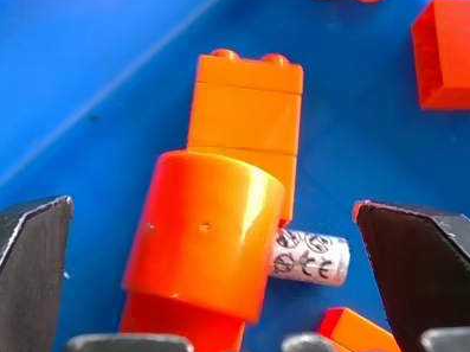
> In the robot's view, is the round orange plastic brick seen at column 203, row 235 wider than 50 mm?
no
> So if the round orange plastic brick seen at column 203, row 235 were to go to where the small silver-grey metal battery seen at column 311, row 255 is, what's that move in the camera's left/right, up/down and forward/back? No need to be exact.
right: 30 mm; down: 7 mm; forward: 29 mm
